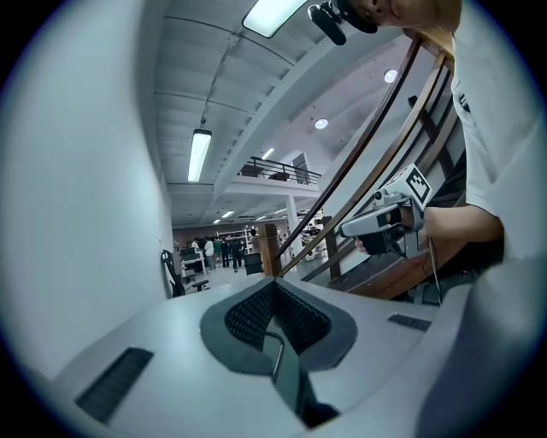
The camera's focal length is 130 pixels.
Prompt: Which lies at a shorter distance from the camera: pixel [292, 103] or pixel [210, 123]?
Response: pixel [292, 103]

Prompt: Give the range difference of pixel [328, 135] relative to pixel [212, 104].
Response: about 357 cm

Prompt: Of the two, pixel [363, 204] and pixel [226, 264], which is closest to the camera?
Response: pixel [363, 204]

